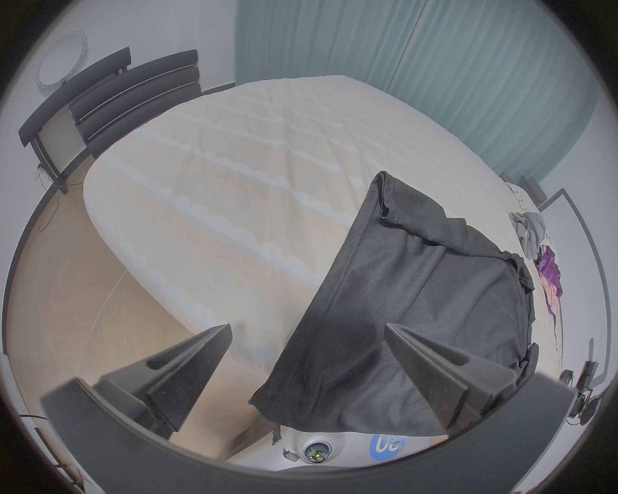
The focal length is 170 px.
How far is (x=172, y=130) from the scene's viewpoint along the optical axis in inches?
7.96

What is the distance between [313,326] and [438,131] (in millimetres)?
1058

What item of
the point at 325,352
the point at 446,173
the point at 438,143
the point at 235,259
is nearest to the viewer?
the point at 325,352

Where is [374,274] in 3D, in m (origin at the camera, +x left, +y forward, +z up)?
(-0.064, 0.154, -0.026)

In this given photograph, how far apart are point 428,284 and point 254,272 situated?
18.0 centimetres

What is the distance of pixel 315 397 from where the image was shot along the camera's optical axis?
9.7cm

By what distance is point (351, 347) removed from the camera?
0.117 metres

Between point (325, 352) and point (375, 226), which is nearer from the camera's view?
point (325, 352)

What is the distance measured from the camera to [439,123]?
949 millimetres

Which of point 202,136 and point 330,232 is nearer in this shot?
point 330,232

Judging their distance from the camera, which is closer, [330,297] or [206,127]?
[330,297]

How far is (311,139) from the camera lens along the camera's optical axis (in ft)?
0.800

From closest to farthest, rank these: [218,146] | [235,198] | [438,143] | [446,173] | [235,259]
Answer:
1. [235,259]
2. [235,198]
3. [218,146]
4. [446,173]
5. [438,143]

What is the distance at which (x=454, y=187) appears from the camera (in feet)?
0.994

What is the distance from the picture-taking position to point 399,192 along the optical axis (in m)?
0.193

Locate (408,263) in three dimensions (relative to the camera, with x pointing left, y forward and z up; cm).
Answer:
(-10.8, 16.1, -1.8)

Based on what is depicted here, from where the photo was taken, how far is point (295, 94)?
0.361 meters

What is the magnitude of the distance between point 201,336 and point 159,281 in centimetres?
9.1

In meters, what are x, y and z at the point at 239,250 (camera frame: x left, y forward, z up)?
(0.060, 0.140, -0.003)

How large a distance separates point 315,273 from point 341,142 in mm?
240

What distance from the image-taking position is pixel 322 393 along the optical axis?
0.100m

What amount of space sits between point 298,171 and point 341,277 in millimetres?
141

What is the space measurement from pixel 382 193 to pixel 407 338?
170 millimetres
